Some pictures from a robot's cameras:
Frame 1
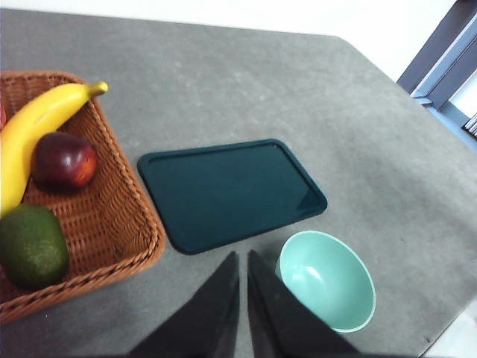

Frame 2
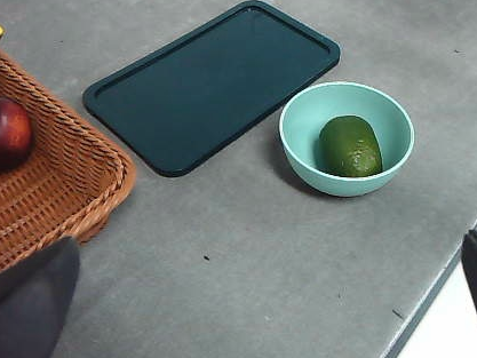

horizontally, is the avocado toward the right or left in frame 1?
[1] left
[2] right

1

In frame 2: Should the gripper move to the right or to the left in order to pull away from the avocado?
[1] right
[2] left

2

